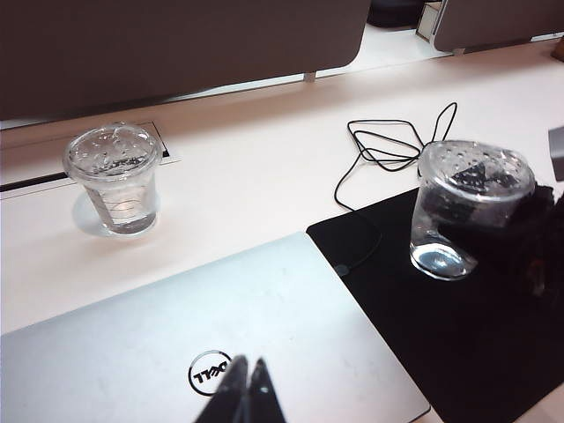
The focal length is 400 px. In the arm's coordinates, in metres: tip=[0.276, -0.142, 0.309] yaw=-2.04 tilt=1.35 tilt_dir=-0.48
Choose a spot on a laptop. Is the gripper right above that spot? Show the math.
Laptop: pixel (144, 354)
Going straight down, the gripper lands: below the picture
Offset right in the picture: about -0.109 m
Offset up in the picture: about 0.140 m
Picture right, in the arm's axes = (cos(yaw), sin(yaw)) = (cos(-2.04), sin(-2.04)) = (-0.452, -0.892)
Picture up, in the arm's axes = (-sin(yaw), cos(yaw)) = (0.892, -0.452)
Move = offset right * picture right + offset up * picture up = -0.109 * (-0.452, -0.892) + 0.140 * (0.892, -0.452) = (0.174, 0.034) m
Goal = tip + move = (0.276, -0.142) + (0.174, 0.034) = (0.450, -0.108) m
Distance to move = sqrt(0.174^2 + 0.034^2) = 0.177 m
Lined up (within 0.02 m)? 0.177 >= 0.02, so no
